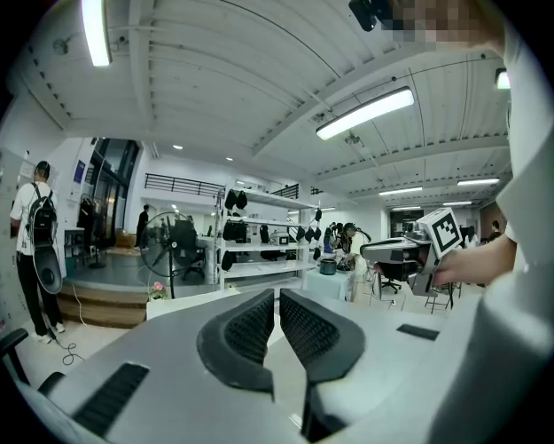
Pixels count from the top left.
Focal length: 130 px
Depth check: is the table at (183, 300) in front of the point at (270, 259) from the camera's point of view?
Yep
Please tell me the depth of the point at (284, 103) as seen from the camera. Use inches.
About 54.0 inches from the camera.
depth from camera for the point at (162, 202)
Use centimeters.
Maybe 492.4 centimeters.
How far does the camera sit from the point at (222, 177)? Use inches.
Estimated at 250.3 inches.
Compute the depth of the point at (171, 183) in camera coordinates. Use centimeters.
508.6 centimeters.
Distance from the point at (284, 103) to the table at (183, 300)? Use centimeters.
Best guess: 227.0 centimeters.
